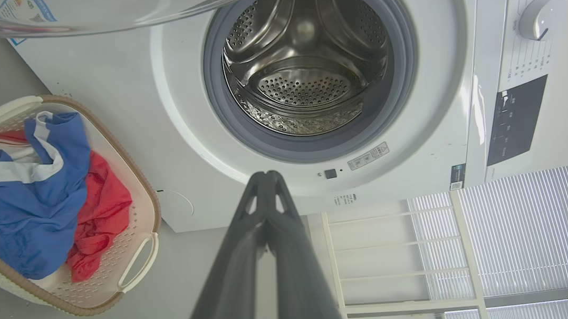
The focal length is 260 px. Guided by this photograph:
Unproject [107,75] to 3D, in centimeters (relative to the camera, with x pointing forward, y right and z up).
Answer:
(42.7, -30.3, 14.5)

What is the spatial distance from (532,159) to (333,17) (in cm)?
55.3

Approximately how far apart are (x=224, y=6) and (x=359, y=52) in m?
0.47

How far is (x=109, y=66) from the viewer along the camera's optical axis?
416 millimetres

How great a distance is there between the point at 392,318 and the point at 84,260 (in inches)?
79.34

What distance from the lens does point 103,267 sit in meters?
0.44

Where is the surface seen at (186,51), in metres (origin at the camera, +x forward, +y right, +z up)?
(0.414, -0.159, 0.176)

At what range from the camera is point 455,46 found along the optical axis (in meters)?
0.37

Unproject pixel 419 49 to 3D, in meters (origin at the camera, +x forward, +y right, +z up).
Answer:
(0.384, 0.200, 0.163)

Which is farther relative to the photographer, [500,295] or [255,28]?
[500,295]

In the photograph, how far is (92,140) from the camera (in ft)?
1.41

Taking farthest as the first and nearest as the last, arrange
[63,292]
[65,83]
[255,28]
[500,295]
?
[500,295] → [255,28] → [65,83] → [63,292]

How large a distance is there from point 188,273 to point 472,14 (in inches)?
34.07

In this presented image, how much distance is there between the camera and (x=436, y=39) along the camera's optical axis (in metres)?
0.37

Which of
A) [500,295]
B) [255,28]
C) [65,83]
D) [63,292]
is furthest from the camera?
[500,295]

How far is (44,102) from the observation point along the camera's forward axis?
1.114 ft

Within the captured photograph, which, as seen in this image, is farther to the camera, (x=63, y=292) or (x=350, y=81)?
(x=350, y=81)

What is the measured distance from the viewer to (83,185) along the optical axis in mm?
413

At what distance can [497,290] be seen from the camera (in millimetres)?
1734

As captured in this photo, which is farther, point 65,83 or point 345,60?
point 345,60

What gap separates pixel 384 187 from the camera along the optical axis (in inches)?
21.00

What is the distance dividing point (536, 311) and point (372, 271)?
3.513 ft

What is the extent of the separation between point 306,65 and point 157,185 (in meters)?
0.54
